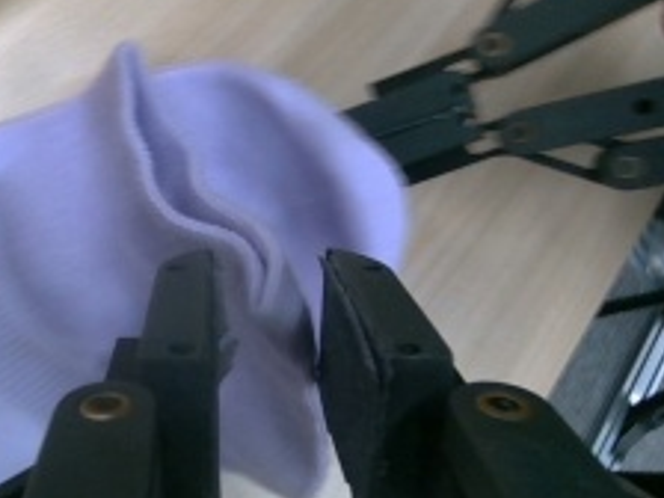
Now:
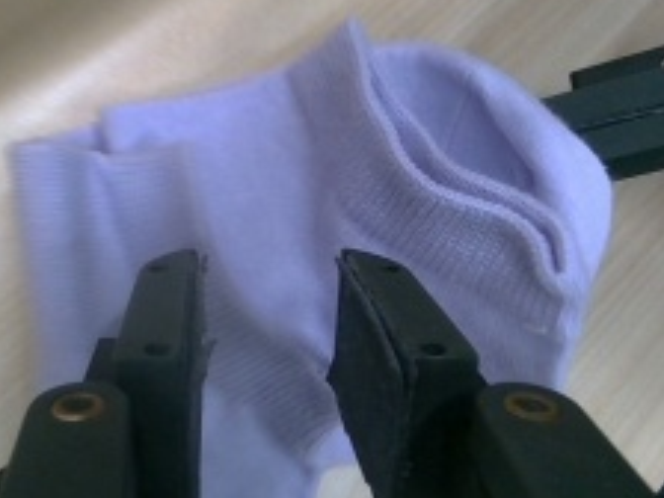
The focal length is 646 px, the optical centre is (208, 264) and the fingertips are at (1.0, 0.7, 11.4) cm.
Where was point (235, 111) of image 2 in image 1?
[37, 140]
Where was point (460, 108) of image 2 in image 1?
[260, 122]
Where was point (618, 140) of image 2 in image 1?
[413, 145]
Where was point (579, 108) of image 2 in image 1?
[375, 116]
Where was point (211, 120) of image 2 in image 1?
[14, 150]
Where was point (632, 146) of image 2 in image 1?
[425, 150]
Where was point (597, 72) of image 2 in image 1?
[392, 82]
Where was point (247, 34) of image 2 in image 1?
[55, 63]
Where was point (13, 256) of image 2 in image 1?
out of view
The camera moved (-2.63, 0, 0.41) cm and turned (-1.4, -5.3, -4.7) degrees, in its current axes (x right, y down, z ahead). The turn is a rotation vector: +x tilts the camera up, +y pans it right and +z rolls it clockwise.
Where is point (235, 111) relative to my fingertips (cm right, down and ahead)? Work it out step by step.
In image 1: (37, 140)
Lens distortion: small
Without the rotation = (37, 140) rotated by (1.4, 5.3, 4.7) degrees = (110, 115)
Parallax in x = 110 − 235 = -125 px
Pixels from centre = 110 − 208 = -98 px
Depth = (focal length × move right − pixels from centre × move ahead) ÷ parallax = (646 × (-2.63) − (-98) × 0.41) ÷ (-125) = (-1698.98 − (-40.18)) ÷ (-125) = -1658.8 ÷ (-125) = 13.3 cm
Right of the camera = (x − centre x) × depth ÷ focal length = (235 − 208) × 13.3 ÷ 646 = 0.6 cm
Down from the camera = (y − centre y) × depth ÷ focal length = (111 − 264) × 13.3 ÷ 646 = -3.2 cm
Offset = (right, down, depth) − fingertips = (0.6, -3.2, 13.3) − (1.0, 0.7, 11.4) = (-0.4, -3.9, 1.9) cm
Between the fingers? no
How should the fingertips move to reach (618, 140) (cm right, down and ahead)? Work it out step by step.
In image 1: (413, 145)
Lens distortion: small
Without the rotation = (413, 145) rotated by (1.4, 5.3, 4.7) degrees = (492, 145)
Parallax in x = 492 − 618 = -126 px
Pixels from centre = 492 − 208 = 284 px
Depth = (focal length × move right − pixels from centre × move ahead) ÷ parallax = (646 × (-2.63) − 284 × 0.41) ÷ (-126) = (-1698.98 − 116.44) ÷ (-126) = -1815.42 ÷ (-126) = 14.4 cm
Right of the camera = (x − centre x) × depth ÷ focal length = (618 − 208) × 14.4 ÷ 646 = 9.1 cm
Down from the camera = (y − centre y) × depth ÷ focal length = (140 − 264) × 14.4 ÷ 646 = -2.8 cm
Offset = (right, down, depth) − fingertips = (9.1, -2.8, 14.4) − (1.0, 0.7, 11.4) = (8.1, -3.5, 3.0) cm
Between the fingers? no
